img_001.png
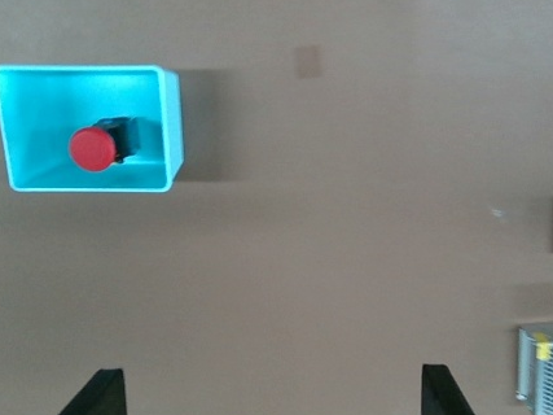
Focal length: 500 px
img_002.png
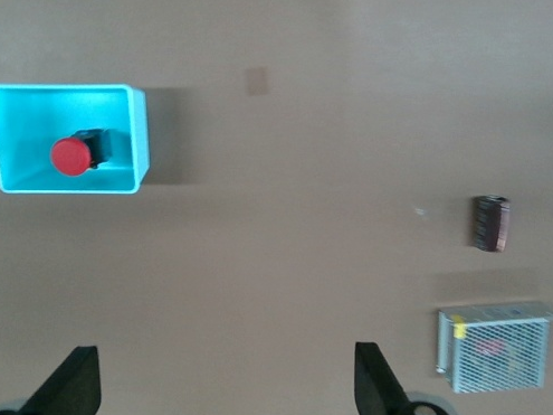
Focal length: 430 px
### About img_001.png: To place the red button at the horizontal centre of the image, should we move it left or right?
right

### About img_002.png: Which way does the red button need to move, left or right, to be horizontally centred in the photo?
right

